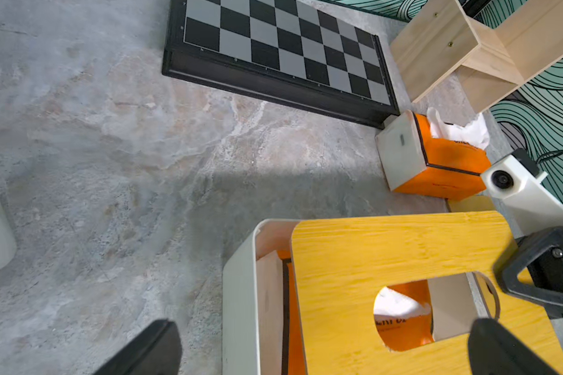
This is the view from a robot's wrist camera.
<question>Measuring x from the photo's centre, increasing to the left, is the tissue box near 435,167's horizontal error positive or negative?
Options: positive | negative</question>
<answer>negative</answer>
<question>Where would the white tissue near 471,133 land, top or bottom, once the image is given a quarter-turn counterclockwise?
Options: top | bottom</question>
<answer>top</answer>
